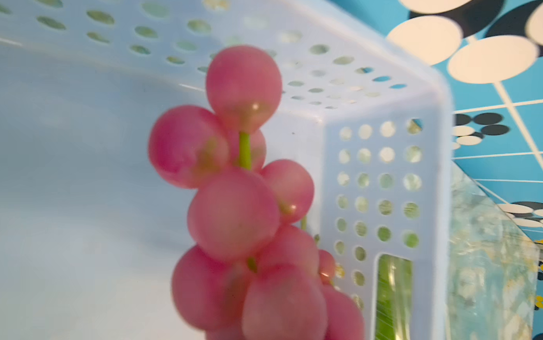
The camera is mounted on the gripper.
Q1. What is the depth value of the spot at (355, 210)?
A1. About 0.181 m from the camera.

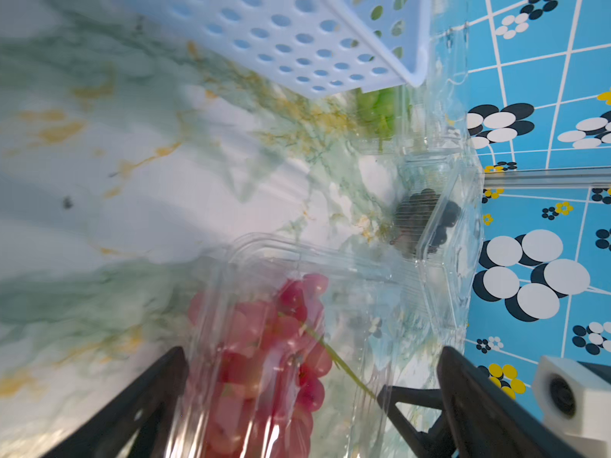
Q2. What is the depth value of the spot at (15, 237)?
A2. About 0.097 m from the camera.

